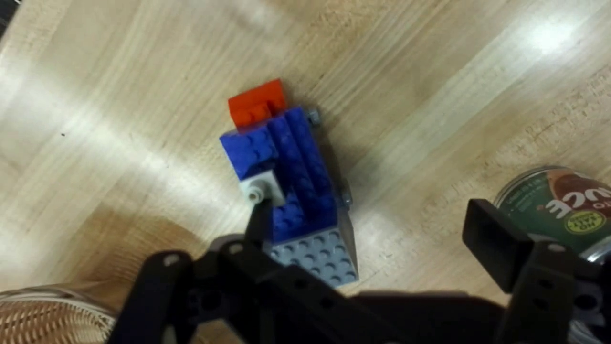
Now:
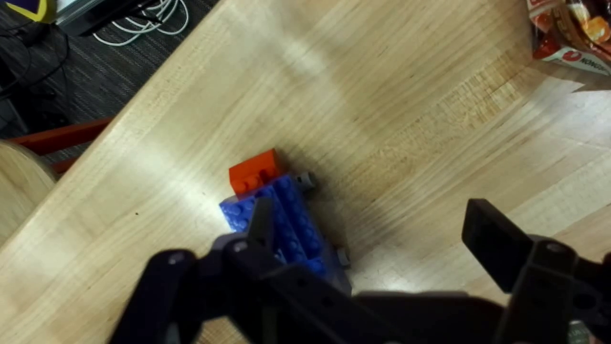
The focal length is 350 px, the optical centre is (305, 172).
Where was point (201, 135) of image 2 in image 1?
[117, 26]
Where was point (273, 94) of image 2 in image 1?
out of view
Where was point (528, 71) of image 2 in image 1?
out of view
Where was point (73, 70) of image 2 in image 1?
out of view
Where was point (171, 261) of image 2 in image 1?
on the gripper
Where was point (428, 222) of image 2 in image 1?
[383, 92]
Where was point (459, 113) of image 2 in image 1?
out of view
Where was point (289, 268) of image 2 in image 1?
on the gripper
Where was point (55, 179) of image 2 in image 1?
out of view
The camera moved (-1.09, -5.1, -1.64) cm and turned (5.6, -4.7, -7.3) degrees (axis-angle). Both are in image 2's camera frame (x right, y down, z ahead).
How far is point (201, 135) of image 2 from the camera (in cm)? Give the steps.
Same point in image 1: (117, 26)
Lens distortion: small
Corrected for the turn = (117, 26) rotated by (-5.6, 4.7, 7.3) degrees = (175, 50)
Shift in y = 50 - 135 = -85 px
Pixels from centre = 50 - 172 = -122 px
Depth = (focal length × move down - pixels from centre × move ahead) / shift = (350 × (-5.1) - (-122) × (-1.64)) / (-85) = (-1785 - 200.08) / (-85) = -1985.08 / (-85) = 23.4 cm
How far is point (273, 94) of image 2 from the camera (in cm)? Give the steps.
Same point in image 1: out of view, so can't triangulate
Depth by eye ≈ 21.7 cm
